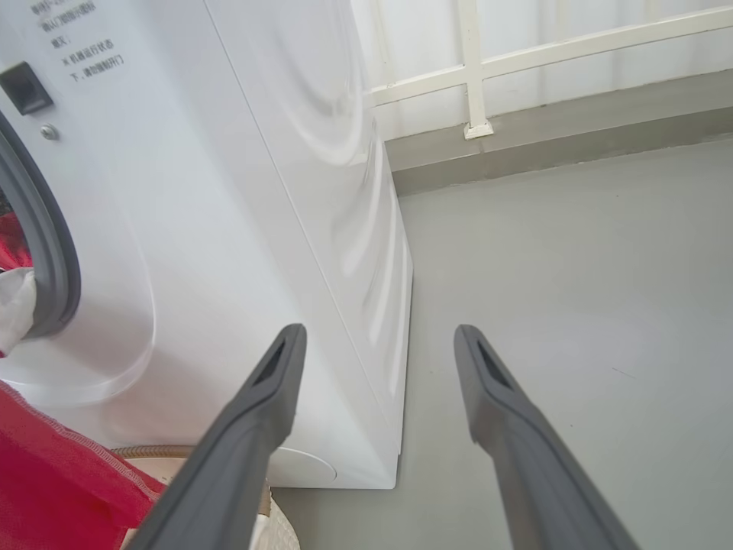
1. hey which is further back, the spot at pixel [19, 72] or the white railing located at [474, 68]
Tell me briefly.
The white railing located at [474, 68] is further.
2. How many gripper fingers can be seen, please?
Two fingers.
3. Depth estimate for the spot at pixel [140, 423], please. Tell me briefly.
The depth is 0.361 meters.
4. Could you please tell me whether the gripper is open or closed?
It is open.
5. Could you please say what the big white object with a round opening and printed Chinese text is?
A front-loading washing machine.
